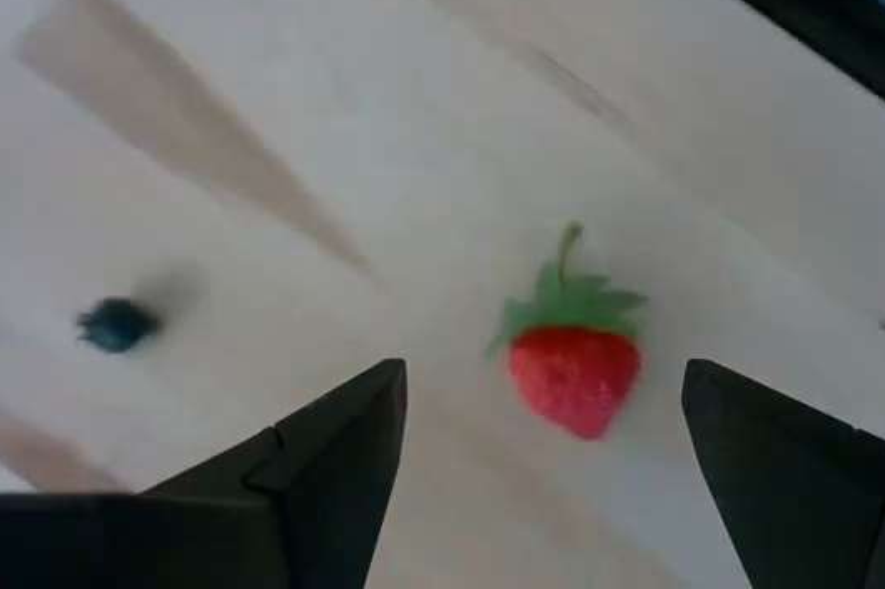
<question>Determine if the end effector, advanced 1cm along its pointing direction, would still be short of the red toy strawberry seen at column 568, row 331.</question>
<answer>Yep</answer>
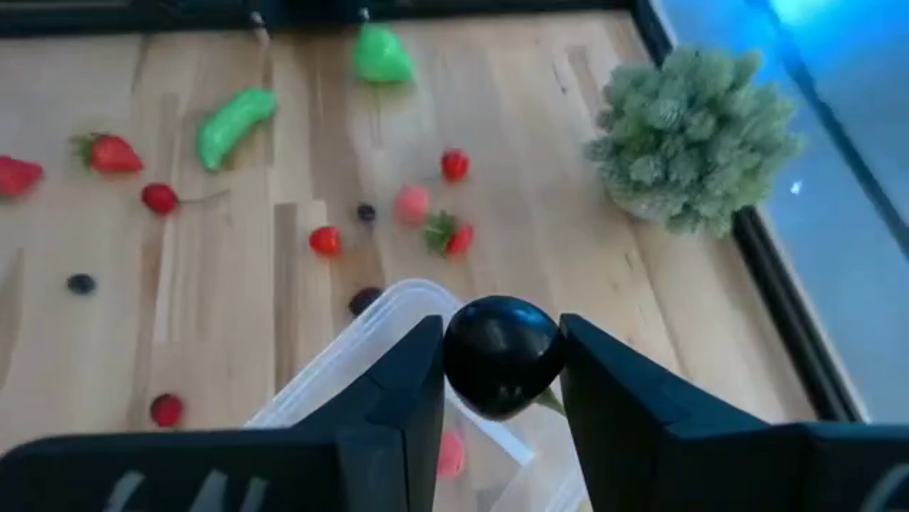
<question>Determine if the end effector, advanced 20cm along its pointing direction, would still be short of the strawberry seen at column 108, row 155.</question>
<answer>Yep</answer>
